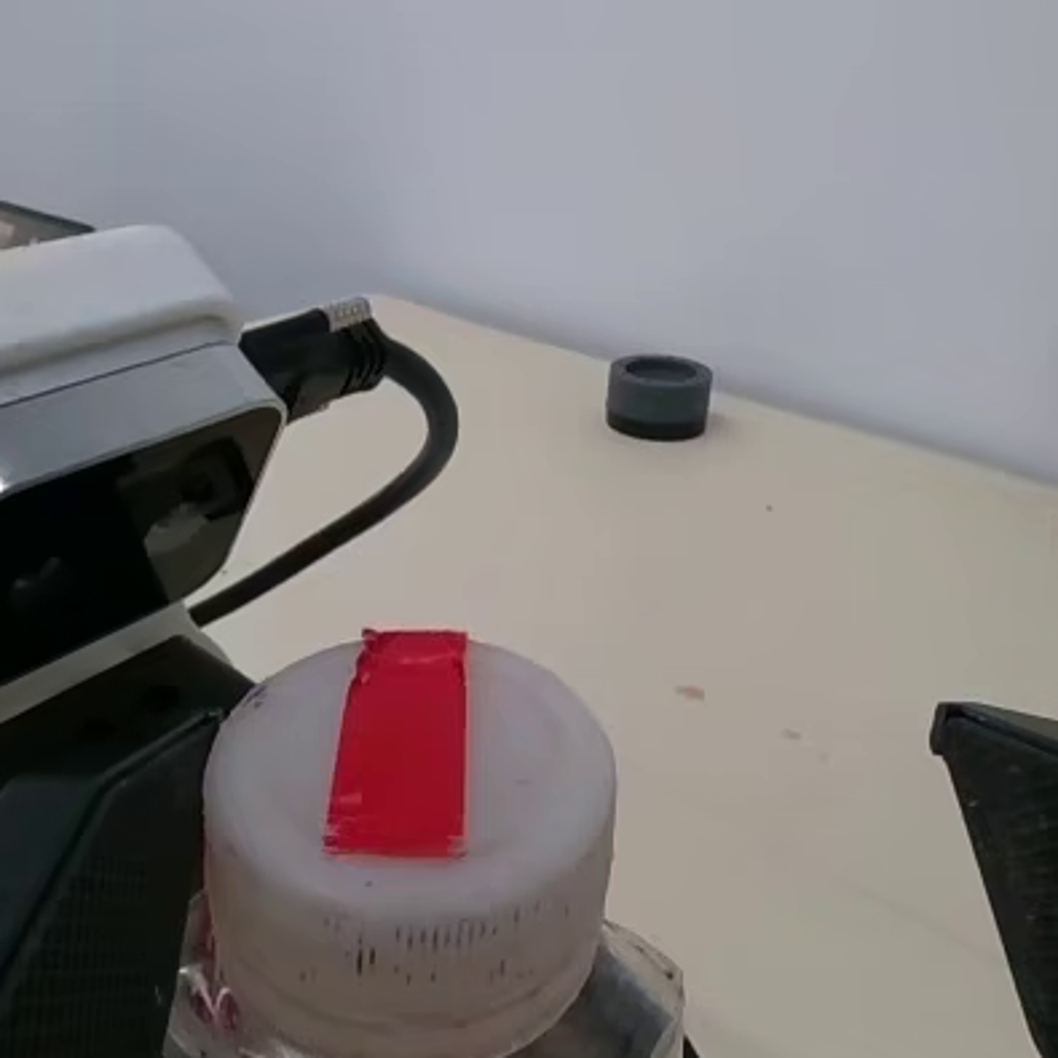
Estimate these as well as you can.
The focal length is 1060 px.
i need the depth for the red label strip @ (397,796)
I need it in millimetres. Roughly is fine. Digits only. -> 97
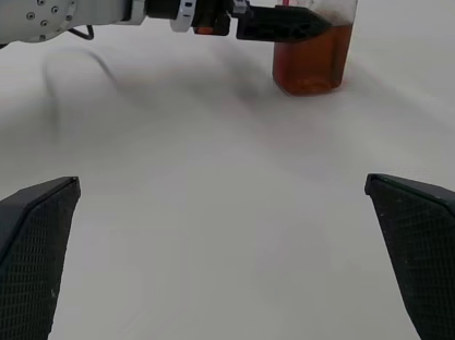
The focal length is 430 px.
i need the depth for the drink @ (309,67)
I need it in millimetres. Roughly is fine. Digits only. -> 366
